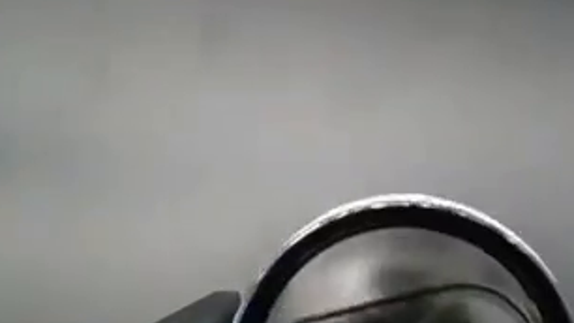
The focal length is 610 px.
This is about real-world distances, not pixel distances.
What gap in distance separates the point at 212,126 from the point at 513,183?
12.9 cm

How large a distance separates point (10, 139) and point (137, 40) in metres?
0.070

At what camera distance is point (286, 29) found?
26.6 centimetres

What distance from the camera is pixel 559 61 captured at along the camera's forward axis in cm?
24.3

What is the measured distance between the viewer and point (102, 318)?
0.866 ft

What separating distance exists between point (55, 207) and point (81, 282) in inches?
1.35

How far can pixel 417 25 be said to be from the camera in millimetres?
256

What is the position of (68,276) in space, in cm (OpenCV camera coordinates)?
(-9.1, 4.9, 26.9)

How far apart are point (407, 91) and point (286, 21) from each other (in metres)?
0.060

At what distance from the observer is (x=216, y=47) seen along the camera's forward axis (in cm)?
27.1

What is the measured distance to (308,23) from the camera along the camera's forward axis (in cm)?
26.5

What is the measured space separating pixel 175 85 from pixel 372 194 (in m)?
0.097

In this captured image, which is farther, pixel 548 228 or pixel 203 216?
pixel 203 216

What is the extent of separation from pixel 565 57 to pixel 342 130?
99 millimetres

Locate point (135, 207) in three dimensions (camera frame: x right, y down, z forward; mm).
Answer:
(-62, 20, 268)

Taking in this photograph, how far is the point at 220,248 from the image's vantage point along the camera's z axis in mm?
259

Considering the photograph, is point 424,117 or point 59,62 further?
point 59,62

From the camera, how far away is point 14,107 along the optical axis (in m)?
0.285

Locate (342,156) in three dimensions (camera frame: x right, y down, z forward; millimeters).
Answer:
(24, -2, 254)

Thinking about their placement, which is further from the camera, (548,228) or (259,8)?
(259,8)

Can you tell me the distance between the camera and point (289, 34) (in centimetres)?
26.6
